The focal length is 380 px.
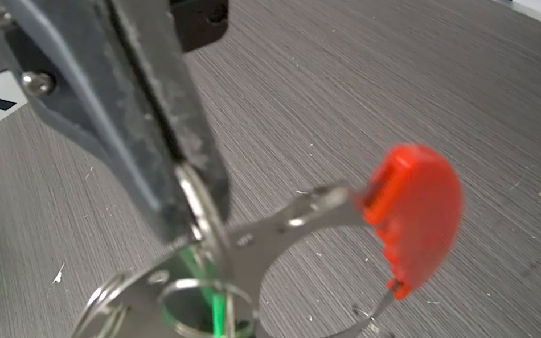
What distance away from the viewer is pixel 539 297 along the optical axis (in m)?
0.333

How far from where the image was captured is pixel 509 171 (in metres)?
0.384

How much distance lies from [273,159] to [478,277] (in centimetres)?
21.5

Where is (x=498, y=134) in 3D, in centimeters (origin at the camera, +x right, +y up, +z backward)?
(22.4, 3.6, -40.4)

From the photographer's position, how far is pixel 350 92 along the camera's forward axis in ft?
1.529

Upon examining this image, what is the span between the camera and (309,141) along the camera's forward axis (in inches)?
17.46

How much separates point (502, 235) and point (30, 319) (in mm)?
471

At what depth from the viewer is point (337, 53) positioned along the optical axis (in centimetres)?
50.2

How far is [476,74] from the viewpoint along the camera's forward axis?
443 mm

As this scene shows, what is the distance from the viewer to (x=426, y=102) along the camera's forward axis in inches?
17.26

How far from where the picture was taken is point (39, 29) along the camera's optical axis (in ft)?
0.194

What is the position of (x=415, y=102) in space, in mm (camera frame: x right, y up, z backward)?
(159, 72, -441)

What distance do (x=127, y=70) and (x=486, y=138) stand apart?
1.370 ft

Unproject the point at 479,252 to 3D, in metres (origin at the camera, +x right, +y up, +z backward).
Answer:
(0.175, -0.064, -0.356)

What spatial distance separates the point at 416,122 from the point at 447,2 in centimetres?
18.6

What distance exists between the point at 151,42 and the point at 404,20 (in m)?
0.510

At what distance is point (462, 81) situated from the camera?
17.41 inches

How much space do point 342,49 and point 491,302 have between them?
30.8 centimetres
